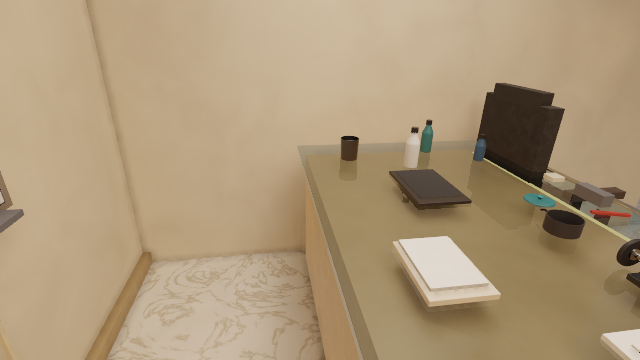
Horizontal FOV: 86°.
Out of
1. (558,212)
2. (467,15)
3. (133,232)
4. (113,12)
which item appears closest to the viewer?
(558,212)

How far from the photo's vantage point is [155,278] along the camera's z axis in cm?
209.1

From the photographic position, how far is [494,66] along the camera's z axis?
2.074 metres

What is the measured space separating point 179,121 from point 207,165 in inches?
11.65

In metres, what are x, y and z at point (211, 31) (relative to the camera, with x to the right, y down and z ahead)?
(-0.561, -0.768, 1.765)

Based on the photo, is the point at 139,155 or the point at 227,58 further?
the point at 139,155

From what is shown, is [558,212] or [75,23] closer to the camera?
[558,212]

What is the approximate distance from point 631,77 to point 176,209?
120.92 inches

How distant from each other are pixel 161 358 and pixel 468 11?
2.398 metres

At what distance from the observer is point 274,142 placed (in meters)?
2.049

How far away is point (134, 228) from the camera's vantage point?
2.089 metres

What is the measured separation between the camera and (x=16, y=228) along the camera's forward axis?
1.121 meters

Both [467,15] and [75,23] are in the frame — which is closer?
[75,23]

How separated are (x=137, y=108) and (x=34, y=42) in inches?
24.31

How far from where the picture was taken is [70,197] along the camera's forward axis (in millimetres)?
1433

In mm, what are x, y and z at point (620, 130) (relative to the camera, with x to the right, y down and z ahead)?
(2115, -348, 2401)

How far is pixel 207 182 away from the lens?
208.3cm

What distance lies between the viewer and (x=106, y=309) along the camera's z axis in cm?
169.5

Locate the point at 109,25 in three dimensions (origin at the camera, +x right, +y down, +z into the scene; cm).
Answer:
(-104.0, -76.3, 168.6)

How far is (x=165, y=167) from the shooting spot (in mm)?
2007

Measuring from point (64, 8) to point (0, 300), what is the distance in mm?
1178

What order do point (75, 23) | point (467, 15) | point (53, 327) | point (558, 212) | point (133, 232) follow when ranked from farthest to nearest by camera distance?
point (133, 232) > point (467, 15) > point (75, 23) > point (53, 327) > point (558, 212)

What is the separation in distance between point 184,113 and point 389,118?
3.940 feet
